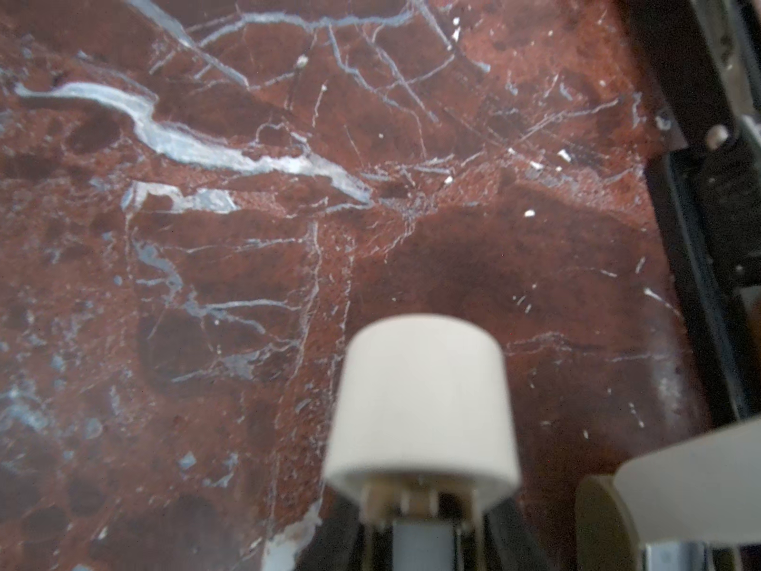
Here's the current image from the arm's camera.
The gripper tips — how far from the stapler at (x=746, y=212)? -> Around 11.9 cm, I'd say.
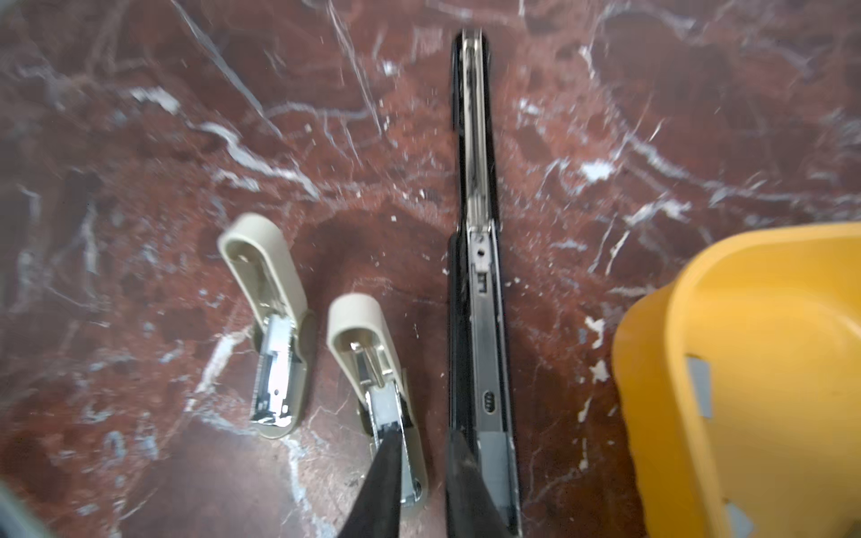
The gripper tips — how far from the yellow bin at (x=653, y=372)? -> Around 10.3 cm, I'd say.
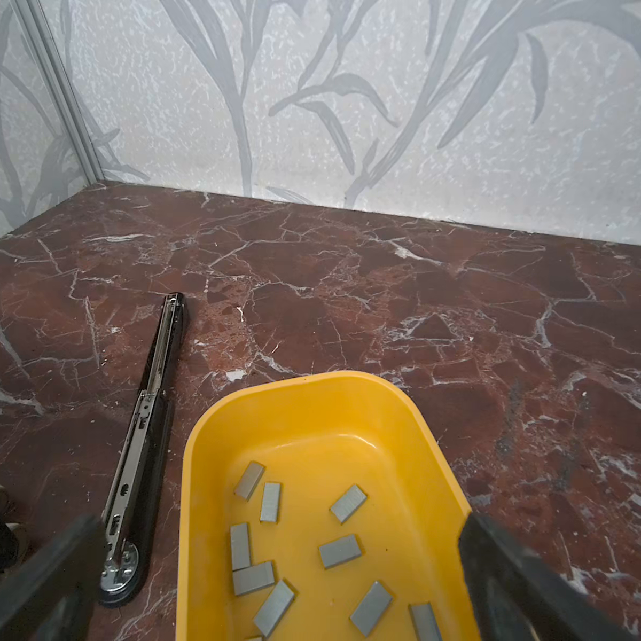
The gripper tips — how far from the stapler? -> Around 23.0 cm, I'd say.
